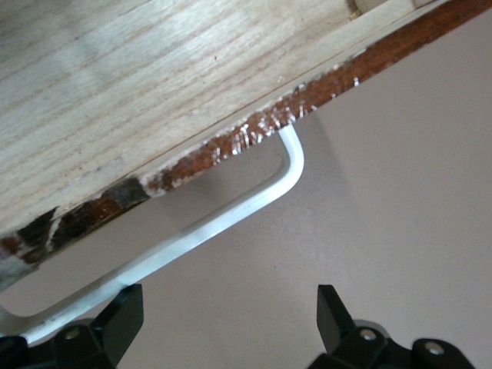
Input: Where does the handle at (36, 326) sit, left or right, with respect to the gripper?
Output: left
